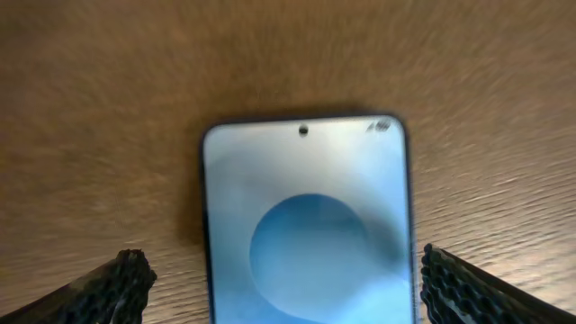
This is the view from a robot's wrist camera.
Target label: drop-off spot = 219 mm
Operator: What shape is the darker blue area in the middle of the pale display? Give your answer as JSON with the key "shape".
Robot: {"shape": "round"}
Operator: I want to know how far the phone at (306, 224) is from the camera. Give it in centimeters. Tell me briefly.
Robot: I'd say 10.3 cm.
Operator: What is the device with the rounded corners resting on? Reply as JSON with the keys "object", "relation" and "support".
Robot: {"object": "device with rounded corners", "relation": "on", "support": "brown surface"}
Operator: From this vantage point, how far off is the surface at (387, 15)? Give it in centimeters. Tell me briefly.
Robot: About 11.3 cm from the camera.
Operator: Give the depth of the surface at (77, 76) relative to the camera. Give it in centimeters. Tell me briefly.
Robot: That's 10.9 cm.
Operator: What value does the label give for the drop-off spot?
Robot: The label gives 219 mm for the drop-off spot.
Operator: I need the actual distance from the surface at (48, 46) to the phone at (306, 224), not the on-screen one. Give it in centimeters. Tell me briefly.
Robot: It comes to 11.7 cm.
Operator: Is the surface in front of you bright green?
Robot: No, the surface is brown.
